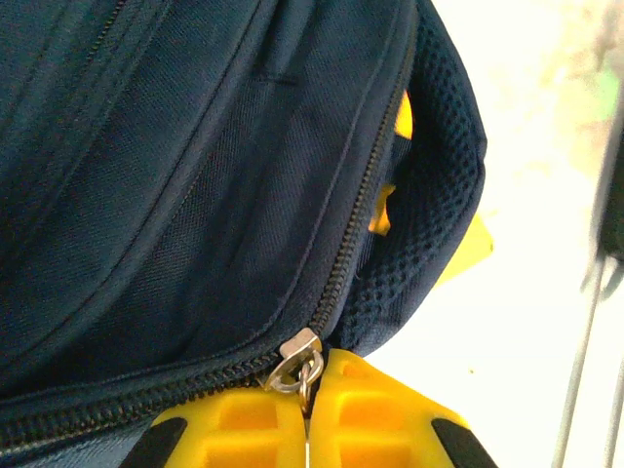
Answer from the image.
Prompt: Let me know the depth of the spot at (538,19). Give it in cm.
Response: 23.5 cm

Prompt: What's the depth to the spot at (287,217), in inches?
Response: 4.4 in

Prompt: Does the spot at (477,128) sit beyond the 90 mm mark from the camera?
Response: Yes

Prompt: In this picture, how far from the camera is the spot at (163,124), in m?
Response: 0.109 m

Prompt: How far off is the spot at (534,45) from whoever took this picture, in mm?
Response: 231 mm

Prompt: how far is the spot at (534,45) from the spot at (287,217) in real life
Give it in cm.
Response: 21.8 cm

